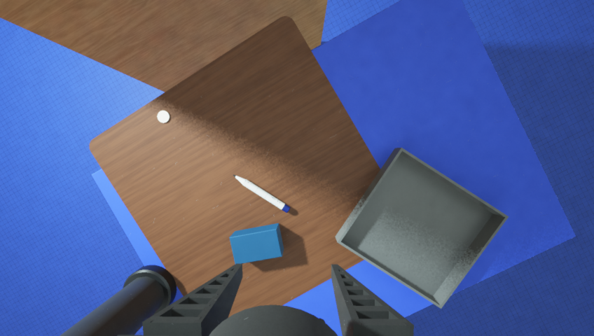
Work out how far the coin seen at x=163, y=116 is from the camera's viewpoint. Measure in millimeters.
about 382 mm

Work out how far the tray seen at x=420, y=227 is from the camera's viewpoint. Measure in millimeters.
about 379 mm

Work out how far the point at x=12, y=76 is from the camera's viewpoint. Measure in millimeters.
about 1231 mm

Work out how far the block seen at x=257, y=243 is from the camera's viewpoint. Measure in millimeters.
about 360 mm

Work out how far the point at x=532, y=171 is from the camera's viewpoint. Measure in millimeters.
about 371 mm

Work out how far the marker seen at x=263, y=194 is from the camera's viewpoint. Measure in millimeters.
about 375 mm

